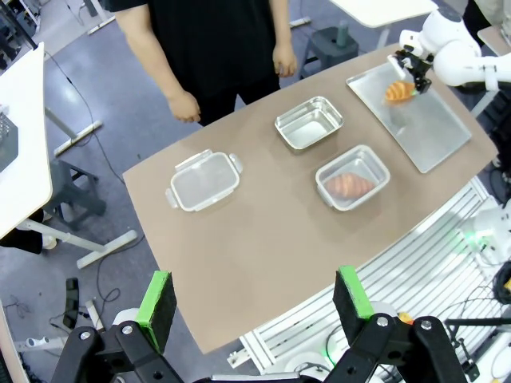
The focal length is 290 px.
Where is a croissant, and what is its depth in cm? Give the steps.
Pixel: (348, 185)
Endpoints: (350, 172), (350, 198)
Size in the image = 198 - 172 = 26 px
Actual size: about 7.4 cm
Depth = focal length * actual size / size in the image = 290 * 7.4 / 26 = 82.5 cm
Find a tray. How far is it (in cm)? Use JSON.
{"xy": [429, 133], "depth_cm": 83.3}
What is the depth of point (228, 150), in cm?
85.9
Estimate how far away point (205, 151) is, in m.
0.852
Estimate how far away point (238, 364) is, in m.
1.345
